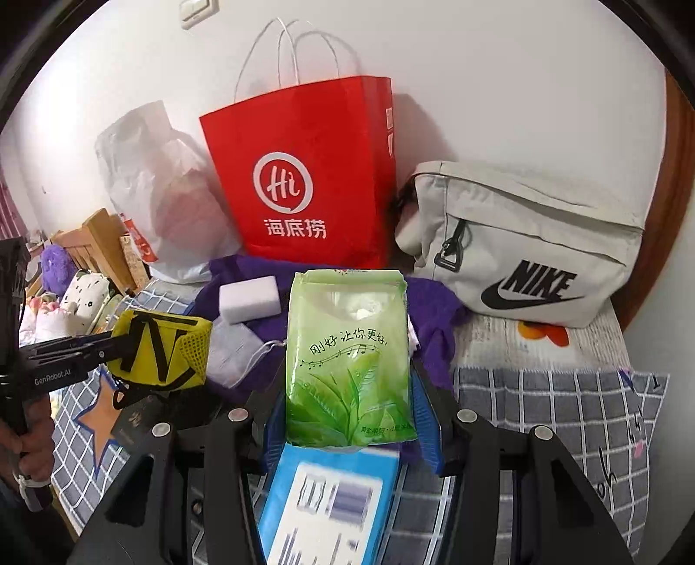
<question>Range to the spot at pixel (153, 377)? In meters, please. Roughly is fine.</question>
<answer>Around 0.17 meters</answer>
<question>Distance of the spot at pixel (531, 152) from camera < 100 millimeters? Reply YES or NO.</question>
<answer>NO</answer>
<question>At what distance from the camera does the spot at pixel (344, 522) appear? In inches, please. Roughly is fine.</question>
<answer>Around 5 inches</answer>
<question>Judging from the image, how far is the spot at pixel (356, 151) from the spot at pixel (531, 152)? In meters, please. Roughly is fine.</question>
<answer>Around 0.26 meters</answer>
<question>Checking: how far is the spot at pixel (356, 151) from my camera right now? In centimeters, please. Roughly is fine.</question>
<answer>Around 25 centimeters</answer>
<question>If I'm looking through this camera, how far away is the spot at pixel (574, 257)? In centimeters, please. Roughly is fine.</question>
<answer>Around 23 centimeters</answer>
